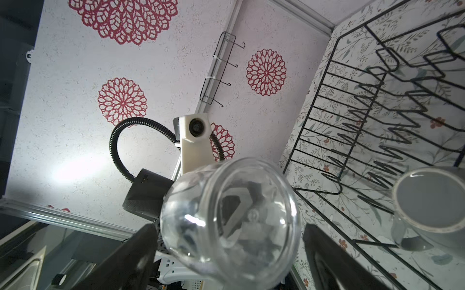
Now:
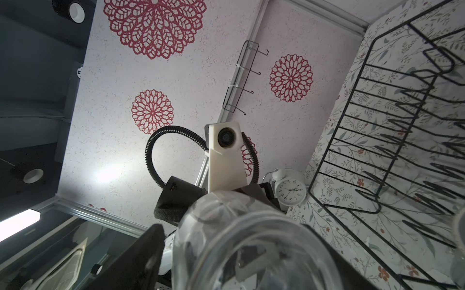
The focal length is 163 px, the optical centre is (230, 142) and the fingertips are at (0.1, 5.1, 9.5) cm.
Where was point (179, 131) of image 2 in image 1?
[145, 122]
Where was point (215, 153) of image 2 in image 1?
[187, 142]
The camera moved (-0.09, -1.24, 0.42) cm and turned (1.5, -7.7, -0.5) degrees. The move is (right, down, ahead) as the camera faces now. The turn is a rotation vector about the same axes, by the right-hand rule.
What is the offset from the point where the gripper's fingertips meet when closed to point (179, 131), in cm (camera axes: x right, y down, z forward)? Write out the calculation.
Same point in image 1: (145, 122)
Lens distortion: small, but non-square pixels can throw off triangulation
Estimated depth ≈ 21.4 cm
Right of the camera = (x - centre x) * depth / focal length = (179 - 230) * 21.4 / 163 = -6.7 cm
Down from the camera = (y - centre y) * depth / focal length = (131 - 142) * 21.4 / 163 = -1.4 cm
From the fingertips = (right, down, depth) - fingertips = (-6.7, -1.4, 21.4) - (0.1, 5.1, 9.5) = (-6.8, -6.5, 11.9) cm
Would closing now pinch that exact spot? no
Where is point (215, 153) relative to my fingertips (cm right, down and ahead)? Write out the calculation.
Same point in image 1: (187, 142)
Lens distortion: small
Corrected for the turn = (187, 142) rotated by (-1.5, 7.7, 0.5) degrees = (210, 146)
Disparity in y = 146 - 153 = -7 px, too small to triangulate
Estimated depth ≈ 16.3 cm
Right of the camera = (x - centre x) * depth / focal length = (215 - 230) * 16.3 / 163 = -1.5 cm
Down from the camera = (y - centre y) * depth / focal length = (153 - 142) * 16.3 / 163 = 1.1 cm
From the fingertips = (right, down, depth) - fingertips = (-1.5, 1.1, 16.3) - (0.1, 5.1, 9.5) = (-1.6, -4.0, 6.8) cm
Would closing now pinch that exact spot? no
